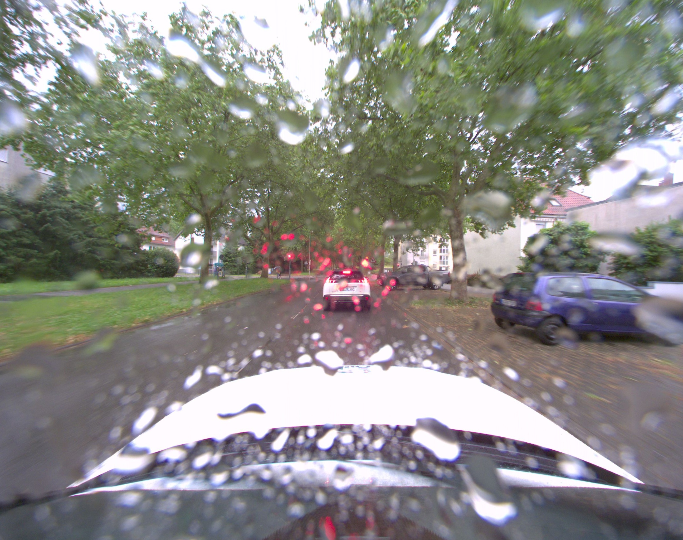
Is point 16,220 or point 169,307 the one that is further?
point 16,220

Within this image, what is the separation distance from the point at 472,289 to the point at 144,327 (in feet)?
58.5

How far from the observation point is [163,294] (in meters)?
12.2

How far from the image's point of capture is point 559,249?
15.7m

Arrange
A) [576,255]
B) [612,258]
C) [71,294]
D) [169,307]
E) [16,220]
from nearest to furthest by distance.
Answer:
[169,307] → [71,294] → [576,255] → [612,258] → [16,220]

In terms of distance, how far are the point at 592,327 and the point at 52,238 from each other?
112 feet

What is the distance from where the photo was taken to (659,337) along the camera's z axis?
5.16 meters

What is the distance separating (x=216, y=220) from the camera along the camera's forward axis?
22.2m

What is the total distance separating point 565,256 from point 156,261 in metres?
40.0

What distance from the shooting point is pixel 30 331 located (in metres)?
5.38

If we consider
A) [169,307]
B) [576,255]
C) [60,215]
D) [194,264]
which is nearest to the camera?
[169,307]

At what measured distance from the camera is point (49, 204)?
21.9 m

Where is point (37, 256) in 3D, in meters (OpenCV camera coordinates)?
(-24.90, -0.95, 20.59)

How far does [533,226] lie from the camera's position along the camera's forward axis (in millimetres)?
25011

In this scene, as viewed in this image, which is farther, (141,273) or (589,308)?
(141,273)

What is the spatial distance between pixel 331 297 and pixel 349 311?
82 centimetres

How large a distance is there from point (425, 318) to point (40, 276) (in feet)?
98.8

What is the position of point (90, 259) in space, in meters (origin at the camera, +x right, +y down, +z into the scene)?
(-24.27, -0.88, 24.26)

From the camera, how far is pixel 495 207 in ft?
47.9

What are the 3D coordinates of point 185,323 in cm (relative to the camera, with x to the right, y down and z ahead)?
(-467, 157, 743)

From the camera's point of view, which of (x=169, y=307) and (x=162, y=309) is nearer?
(x=162, y=309)

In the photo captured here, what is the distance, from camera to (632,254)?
13315 millimetres

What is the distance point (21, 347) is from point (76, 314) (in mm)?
3481
